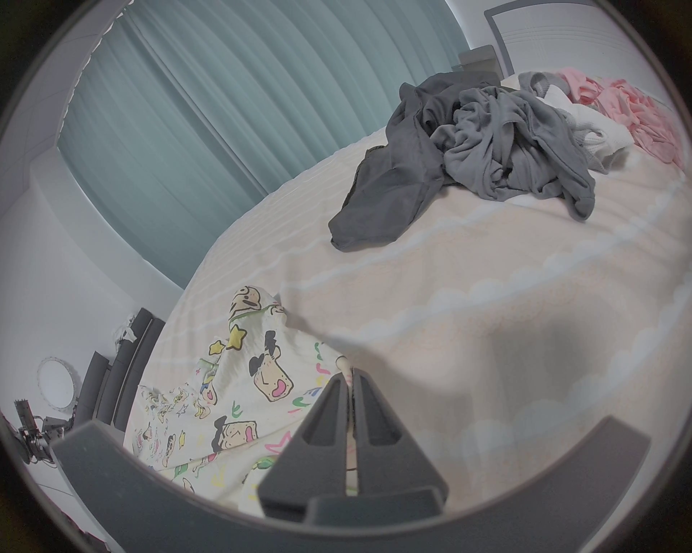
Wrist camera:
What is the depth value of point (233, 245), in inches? 23.9
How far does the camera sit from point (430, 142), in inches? 6.4
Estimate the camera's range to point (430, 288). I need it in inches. 4.9
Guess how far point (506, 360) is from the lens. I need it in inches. 2.9
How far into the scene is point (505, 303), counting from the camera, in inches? 3.5
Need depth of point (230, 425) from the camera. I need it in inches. 4.5
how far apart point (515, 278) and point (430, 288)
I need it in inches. 2.3
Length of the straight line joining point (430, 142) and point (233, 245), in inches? 26.3
